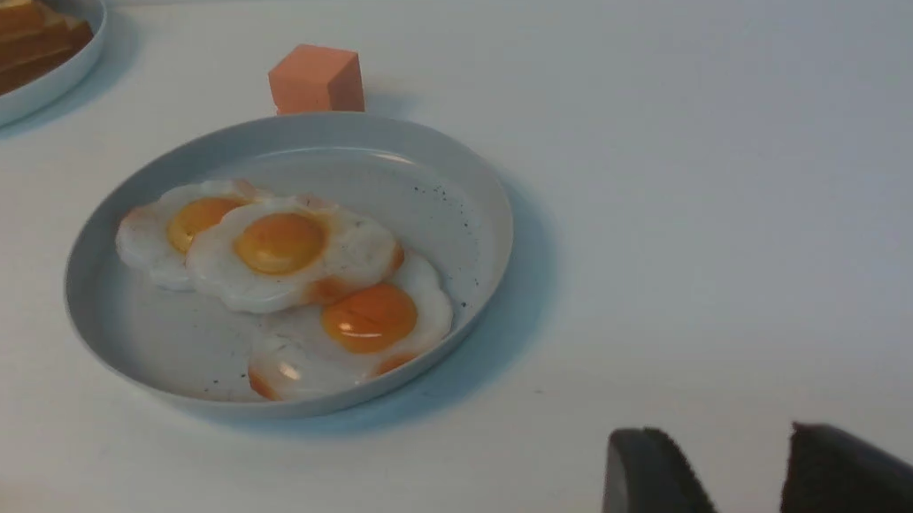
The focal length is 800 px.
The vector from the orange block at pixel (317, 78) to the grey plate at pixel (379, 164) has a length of 0.054 m.
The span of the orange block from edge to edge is 0.047 m.
